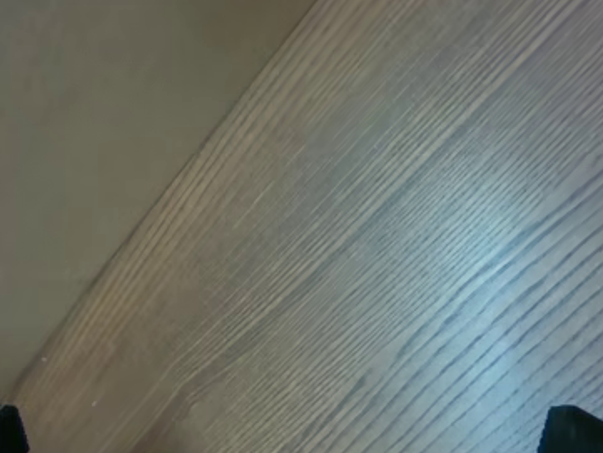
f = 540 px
Q: In three-dimensional space, how far apart are the spot at pixel 159,44 and the spot at pixel 204,4? Reply in plain English.
A: Somewhere around 44 mm.
Q: Where along the depth axis is the spot at pixel 32,229, counting from the camera? Reply in plain English.
A: 445 mm, roughly.
Q: If I'm looking through this camera, how far away is the spot at pixel 570,366? Reply in plain English.
A: It's 359 mm away.
